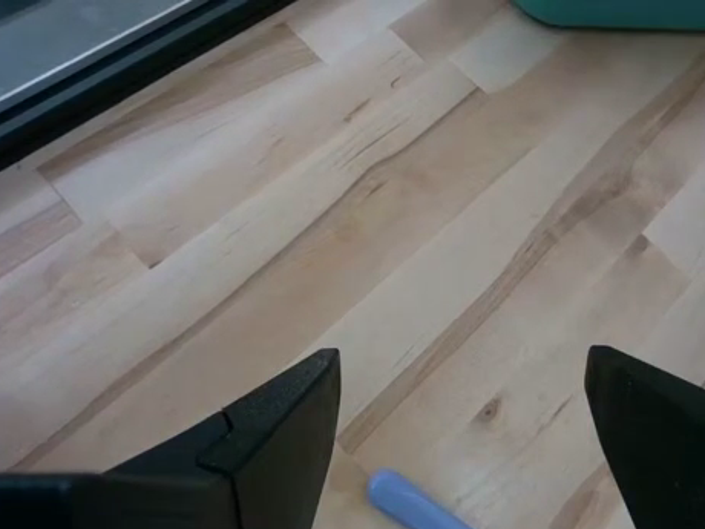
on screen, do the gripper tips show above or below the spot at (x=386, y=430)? Above
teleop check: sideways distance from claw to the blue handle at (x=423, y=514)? Left: 0.008 meters
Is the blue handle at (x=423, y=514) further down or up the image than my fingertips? Down
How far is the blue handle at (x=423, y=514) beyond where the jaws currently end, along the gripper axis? 0.090 meters
